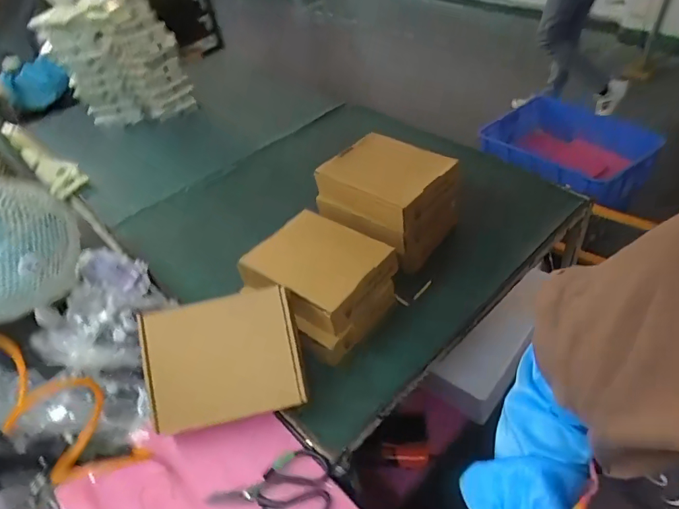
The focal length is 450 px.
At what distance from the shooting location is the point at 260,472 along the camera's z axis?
0.631 m

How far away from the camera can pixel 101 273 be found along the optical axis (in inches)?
35.05

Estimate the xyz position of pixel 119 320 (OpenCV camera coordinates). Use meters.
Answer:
(-0.339, 0.103, 0.740)

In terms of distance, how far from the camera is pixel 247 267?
0.774m

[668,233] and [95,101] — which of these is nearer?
[668,233]

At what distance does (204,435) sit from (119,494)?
126 mm

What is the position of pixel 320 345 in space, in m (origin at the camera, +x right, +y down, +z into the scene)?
(-0.028, 0.145, 0.729)

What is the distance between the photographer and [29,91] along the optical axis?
1.749 meters

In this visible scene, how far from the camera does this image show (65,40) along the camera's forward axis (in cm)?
136.4

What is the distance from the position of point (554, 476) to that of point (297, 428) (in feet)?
1.362

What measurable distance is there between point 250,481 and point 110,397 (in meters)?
0.277

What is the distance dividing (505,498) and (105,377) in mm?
620

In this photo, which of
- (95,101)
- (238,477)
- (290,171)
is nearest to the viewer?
(238,477)

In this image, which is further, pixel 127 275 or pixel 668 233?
pixel 127 275

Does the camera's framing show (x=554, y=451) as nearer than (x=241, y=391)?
Yes

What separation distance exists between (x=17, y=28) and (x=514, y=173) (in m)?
1.964

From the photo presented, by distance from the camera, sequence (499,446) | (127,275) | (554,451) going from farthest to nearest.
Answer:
(127,275)
(499,446)
(554,451)

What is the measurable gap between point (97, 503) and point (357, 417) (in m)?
0.379

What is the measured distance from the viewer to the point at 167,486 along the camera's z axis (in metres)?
0.642

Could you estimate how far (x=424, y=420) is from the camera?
1.064 metres

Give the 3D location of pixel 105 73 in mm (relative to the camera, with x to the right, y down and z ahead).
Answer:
(-704, -551, 1451)

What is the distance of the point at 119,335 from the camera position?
737mm

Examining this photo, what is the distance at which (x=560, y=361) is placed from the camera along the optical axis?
0.327 meters
